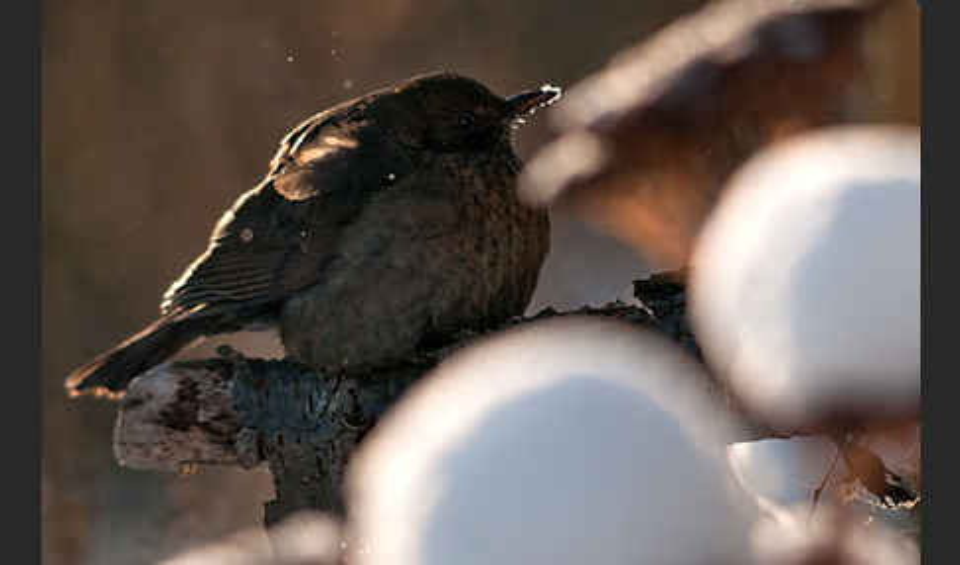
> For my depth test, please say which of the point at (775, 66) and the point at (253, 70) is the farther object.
point at (253, 70)
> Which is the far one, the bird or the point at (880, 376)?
bird
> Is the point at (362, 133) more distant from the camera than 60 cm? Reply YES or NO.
NO.
